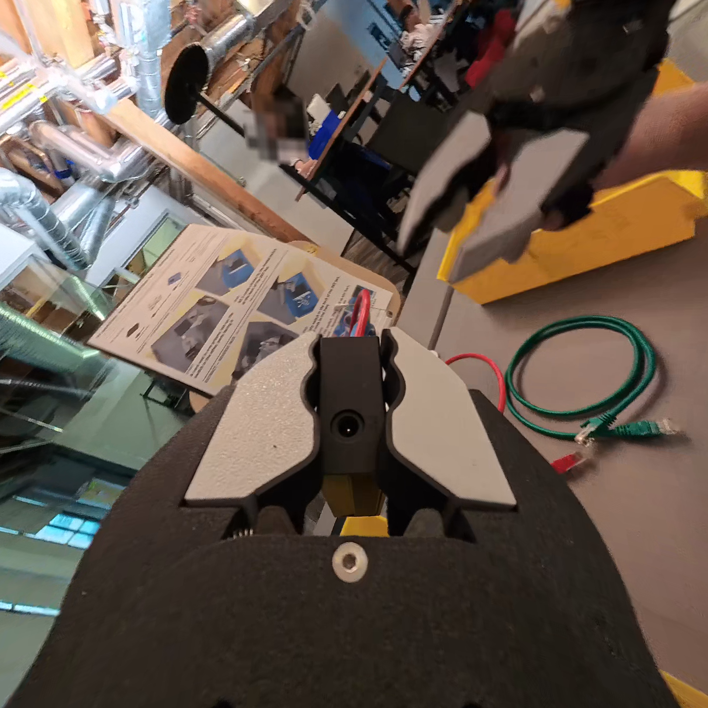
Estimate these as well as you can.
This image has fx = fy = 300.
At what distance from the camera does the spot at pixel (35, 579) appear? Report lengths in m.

Estimated at 3.95 metres.

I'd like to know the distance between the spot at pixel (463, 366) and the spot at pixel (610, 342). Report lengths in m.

Straight line: 0.20 metres.

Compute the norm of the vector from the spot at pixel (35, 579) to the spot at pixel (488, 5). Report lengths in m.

The distance is about 9.93 metres.

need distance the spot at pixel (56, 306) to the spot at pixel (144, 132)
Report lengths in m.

2.91 metres

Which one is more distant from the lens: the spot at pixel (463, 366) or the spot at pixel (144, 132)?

The spot at pixel (144, 132) is deeper.

